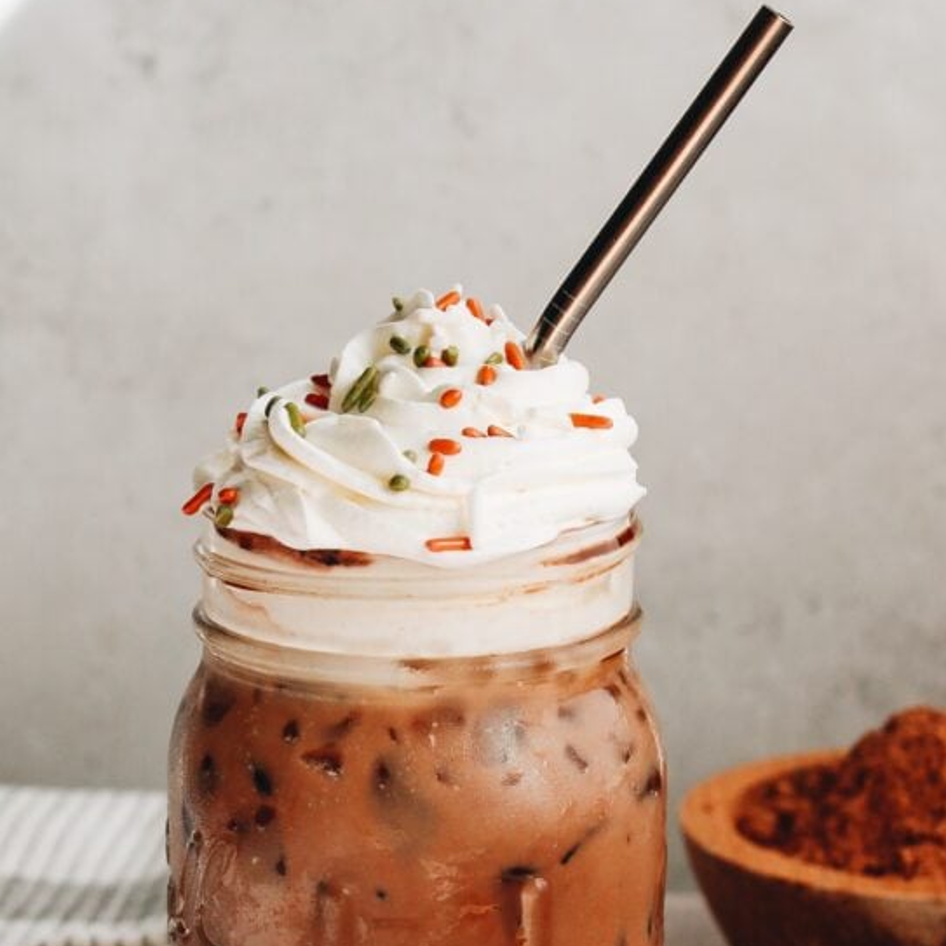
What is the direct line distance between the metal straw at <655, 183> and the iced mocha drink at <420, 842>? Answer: ~0.116 metres
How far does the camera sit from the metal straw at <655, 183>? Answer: The metal straw at <655, 183> sits about 0.556 metres away.
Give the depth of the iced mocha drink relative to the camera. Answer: 0.544 metres from the camera.
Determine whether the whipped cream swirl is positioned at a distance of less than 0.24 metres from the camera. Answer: nope
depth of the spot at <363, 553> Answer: Roughly 0.534 metres.
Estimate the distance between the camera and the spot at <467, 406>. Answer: Its depth is about 0.547 metres.
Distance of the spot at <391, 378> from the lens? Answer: I'd say 0.553 metres.
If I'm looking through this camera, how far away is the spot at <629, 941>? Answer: The spot at <629, 941> sits about 0.573 metres away.
